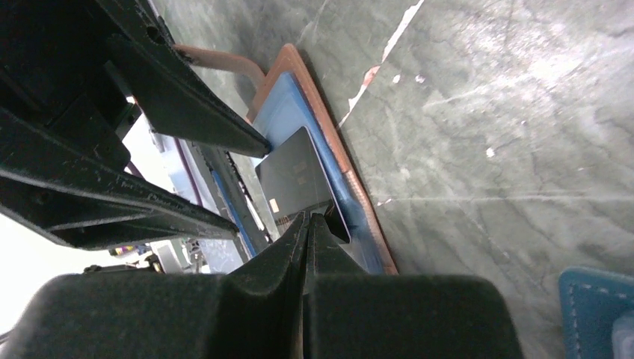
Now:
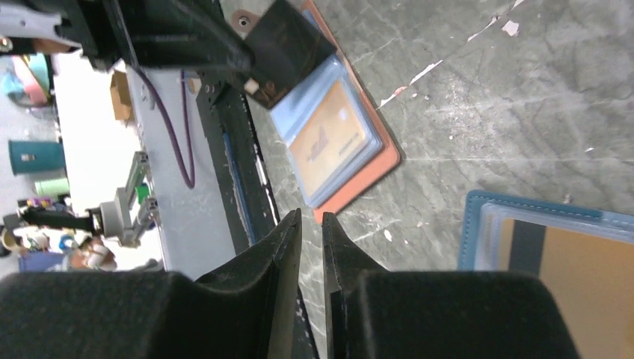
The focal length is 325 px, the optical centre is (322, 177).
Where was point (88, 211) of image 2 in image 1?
[148, 260]
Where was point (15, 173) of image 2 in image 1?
hidden
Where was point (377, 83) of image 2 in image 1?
[335, 72]
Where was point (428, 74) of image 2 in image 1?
[410, 29]
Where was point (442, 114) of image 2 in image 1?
[460, 107]
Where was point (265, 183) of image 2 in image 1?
[262, 228]
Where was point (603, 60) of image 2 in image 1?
out of view
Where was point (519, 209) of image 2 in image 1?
out of view
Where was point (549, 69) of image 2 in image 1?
out of view
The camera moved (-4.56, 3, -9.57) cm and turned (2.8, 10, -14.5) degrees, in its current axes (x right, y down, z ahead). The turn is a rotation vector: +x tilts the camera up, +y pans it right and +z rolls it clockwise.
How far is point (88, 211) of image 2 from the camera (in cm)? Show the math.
Same point in image 1: (148, 260)
Lens distortion: small
Without the rotation = (148, 260) rotated by (-2.8, -10, 14.5) degrees = (44, 228)
Parallax in x = 44 - 88 = -44 px
Pixels from centre = 44 - 322 = -278 px
Depth = (focal length · move right - pixels from centre · move ahead) / parallax = (325 · (-4.56) - (-278) · (-9.57)) / (-44) = (-1482 - 2660.46) / (-44) = -4142.46 / (-44) = 94.1 cm
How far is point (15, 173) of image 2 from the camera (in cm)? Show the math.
Same point in image 1: hidden, so can't triangulate
Depth by eye ≈ 216.8 cm
